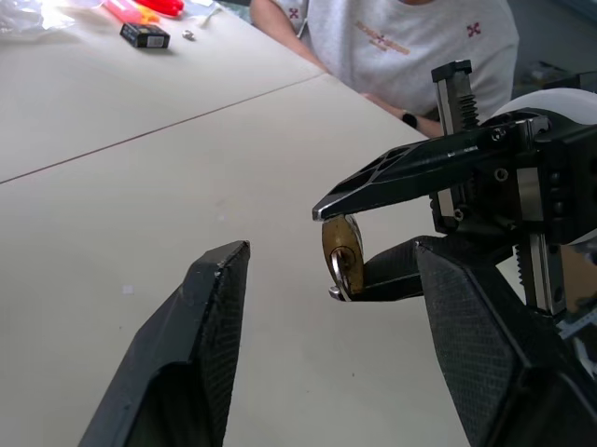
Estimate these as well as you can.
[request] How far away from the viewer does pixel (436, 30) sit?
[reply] approximately 68.4 cm
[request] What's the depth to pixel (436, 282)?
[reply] approximately 8.4 cm
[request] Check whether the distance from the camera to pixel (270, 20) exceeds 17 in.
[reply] yes
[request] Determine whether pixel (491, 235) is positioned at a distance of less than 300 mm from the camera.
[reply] yes
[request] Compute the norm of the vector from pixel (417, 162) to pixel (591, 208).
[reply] approximately 6.3 cm
